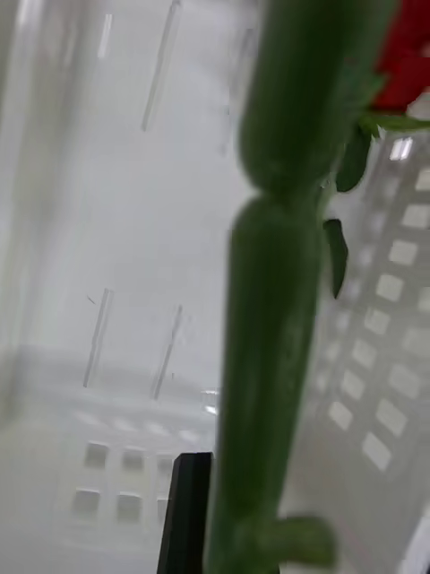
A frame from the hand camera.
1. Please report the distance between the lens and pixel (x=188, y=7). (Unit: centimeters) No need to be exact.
20 cm.
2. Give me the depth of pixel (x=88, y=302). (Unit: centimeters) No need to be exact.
23 cm.
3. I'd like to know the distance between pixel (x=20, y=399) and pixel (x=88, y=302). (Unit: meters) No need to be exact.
0.08 m.
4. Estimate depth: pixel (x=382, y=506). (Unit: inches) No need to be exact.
8 in.
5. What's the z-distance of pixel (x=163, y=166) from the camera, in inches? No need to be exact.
9 in.
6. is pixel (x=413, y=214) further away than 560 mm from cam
No.
